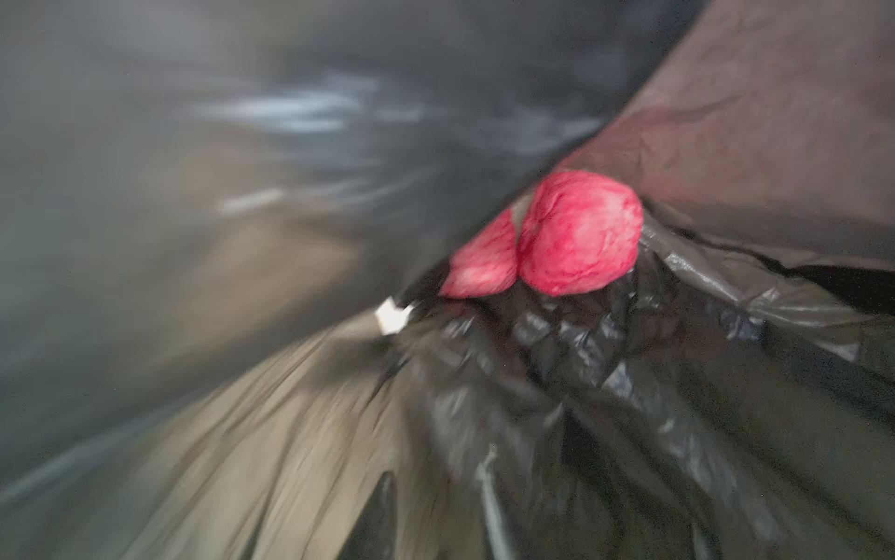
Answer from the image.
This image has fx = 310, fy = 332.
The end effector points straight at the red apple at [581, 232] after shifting 77 millimeters right and 39 millimeters up.
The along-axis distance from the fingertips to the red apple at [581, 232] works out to 111 millimeters.
